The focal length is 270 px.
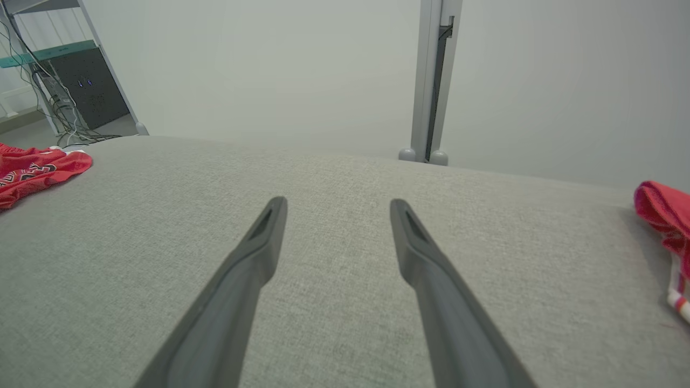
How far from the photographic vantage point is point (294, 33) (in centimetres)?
55.9

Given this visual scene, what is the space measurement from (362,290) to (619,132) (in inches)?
22.47

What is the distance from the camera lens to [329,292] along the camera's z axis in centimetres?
17.2

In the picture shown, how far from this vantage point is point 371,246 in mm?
204

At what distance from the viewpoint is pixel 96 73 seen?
5.354 ft

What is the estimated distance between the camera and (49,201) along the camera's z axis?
0.300 m

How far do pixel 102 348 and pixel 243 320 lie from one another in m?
0.163

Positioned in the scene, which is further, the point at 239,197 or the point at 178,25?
the point at 178,25

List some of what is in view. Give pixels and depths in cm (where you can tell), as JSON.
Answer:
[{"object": "garment", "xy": [33, 170]}, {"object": "grey post", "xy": [429, 81], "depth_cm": 52.0}]

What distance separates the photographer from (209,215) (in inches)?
9.78

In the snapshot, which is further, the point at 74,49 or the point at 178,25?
the point at 74,49

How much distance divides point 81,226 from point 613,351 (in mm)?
427

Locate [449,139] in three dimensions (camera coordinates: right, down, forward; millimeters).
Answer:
(232, -112, 568)

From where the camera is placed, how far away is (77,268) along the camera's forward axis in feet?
0.670

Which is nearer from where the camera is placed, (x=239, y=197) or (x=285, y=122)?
(x=239, y=197)

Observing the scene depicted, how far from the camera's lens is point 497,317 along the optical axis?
0.152 meters

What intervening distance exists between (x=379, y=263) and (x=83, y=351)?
194 mm

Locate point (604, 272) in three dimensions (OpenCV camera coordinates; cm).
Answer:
(18.1, 5.7, 17.2)
